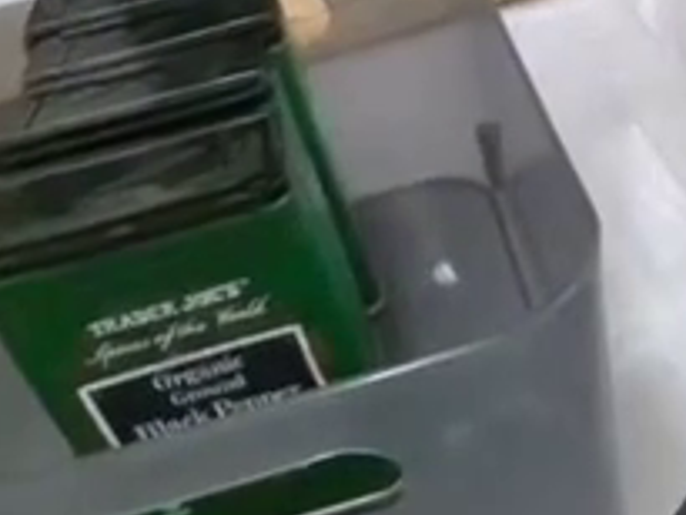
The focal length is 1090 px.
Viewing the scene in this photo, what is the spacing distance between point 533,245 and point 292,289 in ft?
0.353

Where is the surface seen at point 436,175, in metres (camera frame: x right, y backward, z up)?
(0.030, -0.351, 0.026)

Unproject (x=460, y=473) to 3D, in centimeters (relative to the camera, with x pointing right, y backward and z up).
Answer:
(1.8, -16.8, -3.3)

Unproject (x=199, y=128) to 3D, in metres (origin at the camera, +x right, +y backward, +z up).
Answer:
(-0.025, -0.224, 0.024)

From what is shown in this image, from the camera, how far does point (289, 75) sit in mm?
255

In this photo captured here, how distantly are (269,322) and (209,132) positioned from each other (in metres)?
0.037

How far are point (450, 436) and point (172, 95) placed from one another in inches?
4.13

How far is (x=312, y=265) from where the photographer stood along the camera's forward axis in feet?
0.694

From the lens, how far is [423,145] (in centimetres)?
34.4

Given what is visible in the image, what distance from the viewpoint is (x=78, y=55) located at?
0.882 feet

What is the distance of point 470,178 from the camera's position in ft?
1.133

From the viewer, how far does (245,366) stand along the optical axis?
222mm

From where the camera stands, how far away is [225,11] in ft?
0.880

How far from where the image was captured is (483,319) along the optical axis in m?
0.288

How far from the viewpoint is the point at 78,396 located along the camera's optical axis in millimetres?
224
